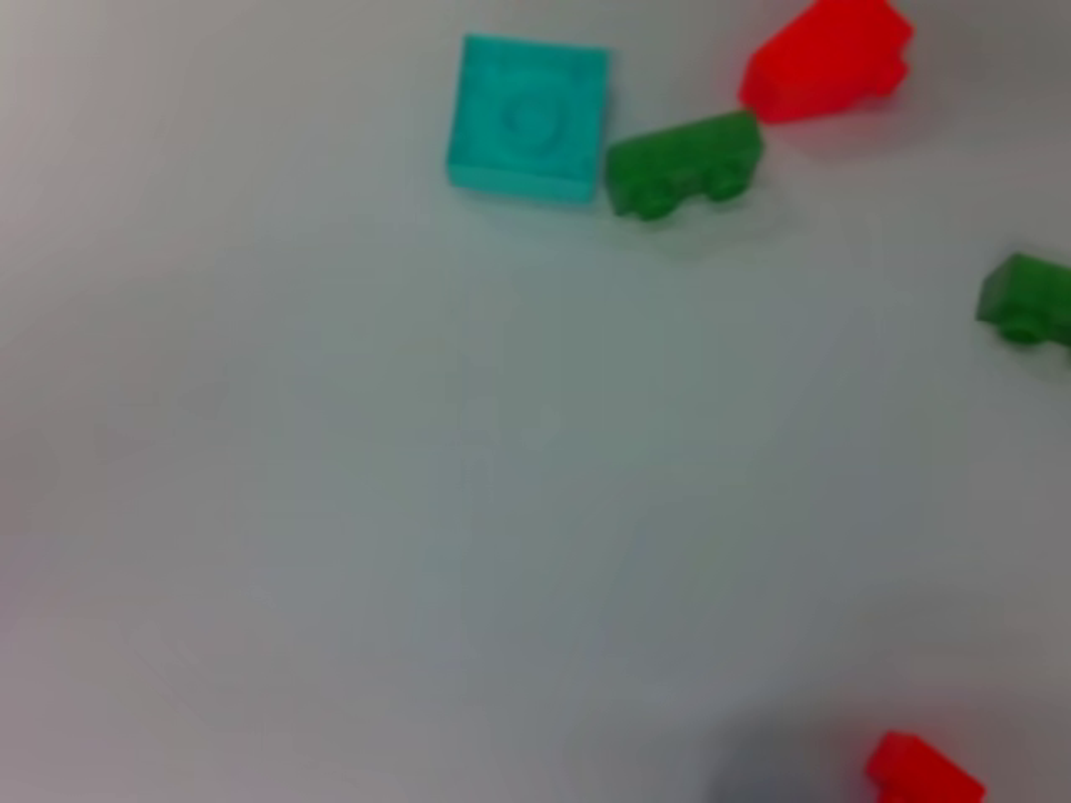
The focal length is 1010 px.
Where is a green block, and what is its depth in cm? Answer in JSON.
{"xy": [708, 158], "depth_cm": 21.3}
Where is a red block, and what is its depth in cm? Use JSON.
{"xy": [834, 57], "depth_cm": 21.6}
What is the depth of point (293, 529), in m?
0.207
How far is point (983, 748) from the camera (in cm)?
19.7
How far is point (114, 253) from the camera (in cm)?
22.1
